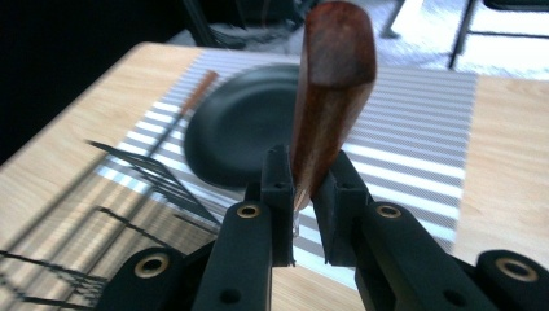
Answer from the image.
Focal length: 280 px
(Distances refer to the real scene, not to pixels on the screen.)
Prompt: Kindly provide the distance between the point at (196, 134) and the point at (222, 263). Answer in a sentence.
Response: The Euclidean distance from the point at (196, 134) to the point at (222, 263) measures 0.336 metres.

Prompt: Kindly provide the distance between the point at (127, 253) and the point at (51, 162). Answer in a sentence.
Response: The Euclidean distance from the point at (127, 253) to the point at (51, 162) measures 0.258 metres.

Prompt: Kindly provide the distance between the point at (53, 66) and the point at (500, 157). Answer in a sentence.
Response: The Euclidean distance from the point at (53, 66) to the point at (500, 157) measures 1.201 metres.

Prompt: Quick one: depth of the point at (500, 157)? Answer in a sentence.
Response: The estimated depth of the point at (500, 157) from the camera is 0.275 metres.

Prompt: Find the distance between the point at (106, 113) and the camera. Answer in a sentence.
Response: The point at (106, 113) is at a depth of 0.495 metres.

